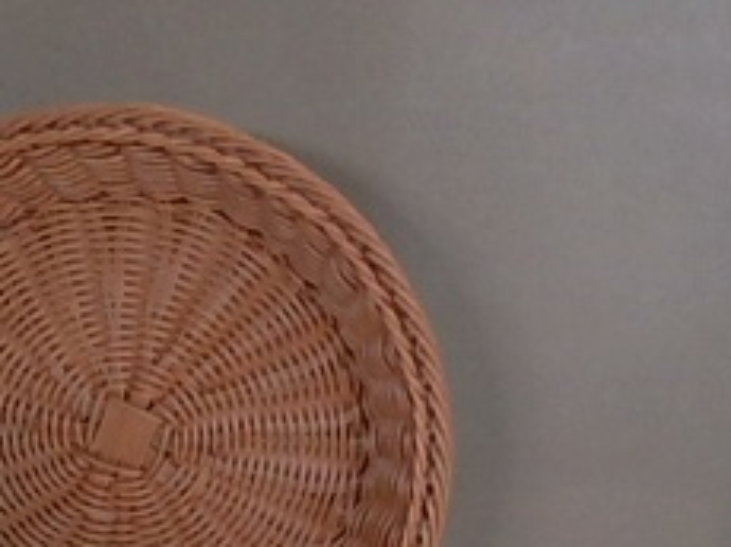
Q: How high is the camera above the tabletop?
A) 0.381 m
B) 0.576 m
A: B
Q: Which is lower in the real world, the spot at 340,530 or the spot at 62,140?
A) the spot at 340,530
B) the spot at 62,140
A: A
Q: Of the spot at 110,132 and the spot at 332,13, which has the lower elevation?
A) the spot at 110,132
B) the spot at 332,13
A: B
